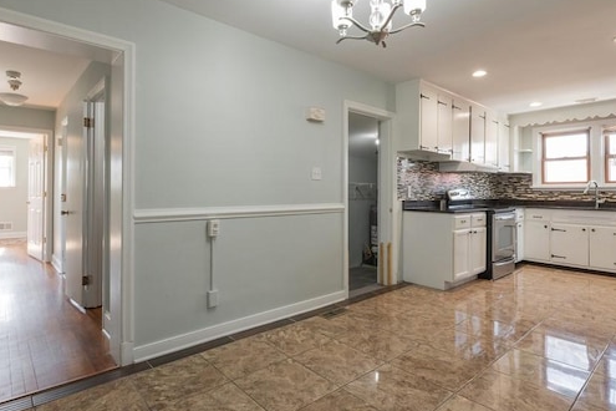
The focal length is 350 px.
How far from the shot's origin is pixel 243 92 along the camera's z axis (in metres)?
2.81

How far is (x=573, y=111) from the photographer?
5.36 metres

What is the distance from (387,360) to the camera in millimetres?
2411

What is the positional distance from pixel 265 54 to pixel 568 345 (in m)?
3.23

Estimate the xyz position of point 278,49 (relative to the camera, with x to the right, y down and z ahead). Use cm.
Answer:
(-27, -138, 303)

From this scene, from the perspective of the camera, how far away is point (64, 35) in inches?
76.8

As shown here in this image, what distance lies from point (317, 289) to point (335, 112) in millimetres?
1764

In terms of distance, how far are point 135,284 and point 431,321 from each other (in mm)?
2383

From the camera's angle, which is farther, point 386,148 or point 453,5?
point 386,148

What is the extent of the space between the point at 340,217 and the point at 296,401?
6.52ft

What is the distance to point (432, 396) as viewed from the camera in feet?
6.60

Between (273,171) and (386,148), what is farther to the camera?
(386,148)

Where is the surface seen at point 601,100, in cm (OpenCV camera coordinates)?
(408, -148, 501)

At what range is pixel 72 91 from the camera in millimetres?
3979

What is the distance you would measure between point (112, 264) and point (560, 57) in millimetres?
4307

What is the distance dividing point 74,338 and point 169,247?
1.12 m

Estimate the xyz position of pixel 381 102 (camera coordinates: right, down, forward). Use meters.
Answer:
(0.85, -1.21, 4.10)

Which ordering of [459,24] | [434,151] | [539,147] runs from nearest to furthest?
[459,24], [434,151], [539,147]

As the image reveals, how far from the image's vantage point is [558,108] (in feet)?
18.0

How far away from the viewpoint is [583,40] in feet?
9.92

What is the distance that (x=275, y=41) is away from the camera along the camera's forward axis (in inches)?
118

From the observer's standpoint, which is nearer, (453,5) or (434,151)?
(453,5)

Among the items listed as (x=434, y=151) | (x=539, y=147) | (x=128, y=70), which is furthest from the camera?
(x=539, y=147)
